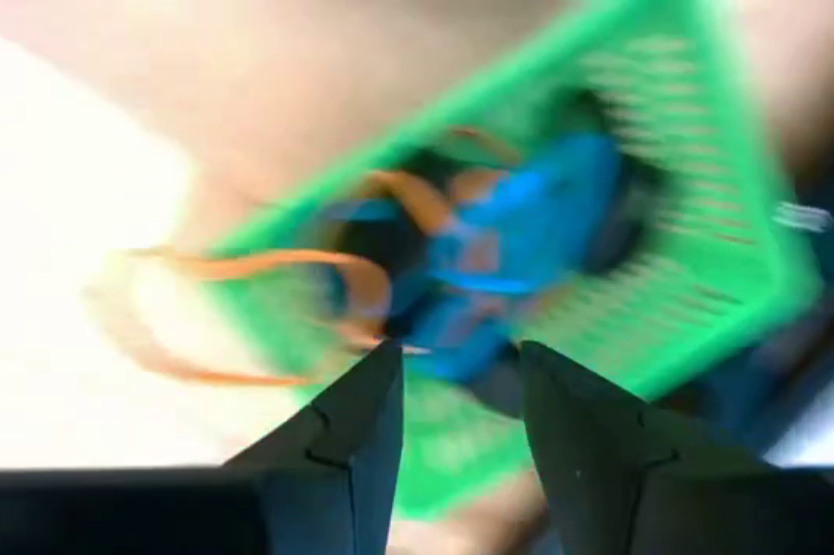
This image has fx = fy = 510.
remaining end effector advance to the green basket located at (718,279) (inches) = 2.7
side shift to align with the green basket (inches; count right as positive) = 3.7
